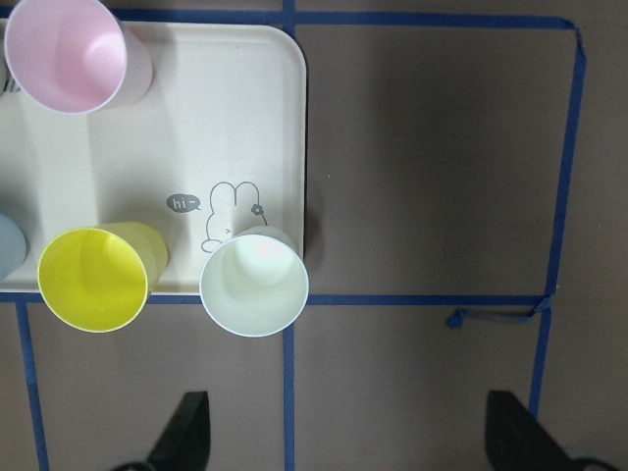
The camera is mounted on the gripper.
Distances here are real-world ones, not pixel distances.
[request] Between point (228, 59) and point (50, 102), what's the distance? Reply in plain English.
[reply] The distance separating point (228, 59) and point (50, 102) is roughly 13.5 cm.
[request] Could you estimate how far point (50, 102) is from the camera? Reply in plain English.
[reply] Point (50, 102) appears at a camera distance of 29.8 cm.
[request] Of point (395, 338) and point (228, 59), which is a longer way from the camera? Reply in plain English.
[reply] Seen from the camera, of point (395, 338) and point (228, 59) the further one is point (395, 338).
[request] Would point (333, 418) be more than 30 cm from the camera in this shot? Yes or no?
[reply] yes
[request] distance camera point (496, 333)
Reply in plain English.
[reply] In camera coordinates, point (496, 333) has a depth of 42.7 cm.
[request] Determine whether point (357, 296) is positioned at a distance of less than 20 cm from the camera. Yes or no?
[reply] no
